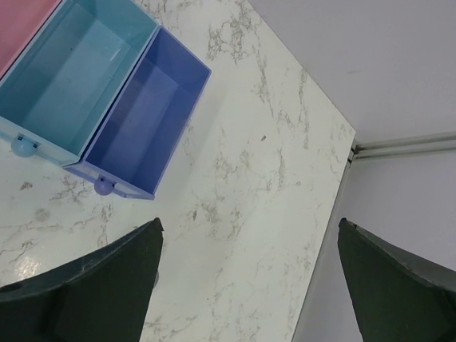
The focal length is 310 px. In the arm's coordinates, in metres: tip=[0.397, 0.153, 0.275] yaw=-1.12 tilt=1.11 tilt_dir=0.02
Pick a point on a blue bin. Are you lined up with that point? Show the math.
Blue bin: pixel (124, 161)
Going straight down, the gripper lands at: (98, 218)
Error right in the picture: about 0.026 m
Error up in the picture: about 0.067 m
Picture right, in the arm's axes = (cos(yaw), sin(yaw)) = (cos(-1.12), sin(-1.12)) = (0.436, -0.900)
Picture up, in the arm's axes = (-sin(yaw), cos(yaw)) = (0.900, 0.436)
Move = error right * picture right + error up * picture up = 0.026 * (0.436, -0.900) + 0.067 * (0.900, 0.436) = (0.072, 0.006) m
Target = tip + move = (0.397, 0.153) + (0.072, 0.006) = (0.469, 0.159) m
Length of the move = sqrt(0.072^2 + 0.006^2) = 0.072 m
Lined up (within 0.02 m)? 0.072 >= 0.02, so no
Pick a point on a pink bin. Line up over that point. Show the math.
Pink bin: pixel (24, 10)
Going straight down, the gripper lands at: (98, 218)
Error right in the picture: about -0.076 m
Error up in the picture: about 0.205 m
Picture right, in the arm's axes = (cos(yaw), sin(yaw)) = (cos(-1.12), sin(-1.12)) = (0.436, -0.900)
Picture up, in the arm's axes = (-sin(yaw), cos(yaw)) = (0.900, 0.436)
Move = error right * picture right + error up * picture up = -0.076 * (0.436, -0.900) + 0.205 * (0.900, 0.436) = (0.151, 0.158) m
Target = tip + move = (0.397, 0.153) + (0.151, 0.158) = (0.548, 0.311) m
Length of the move = sqrt(0.151^2 + 0.158^2) = 0.219 m
Lined up to begin with (within 0.02 m)? 0.219 >= 0.02, so no
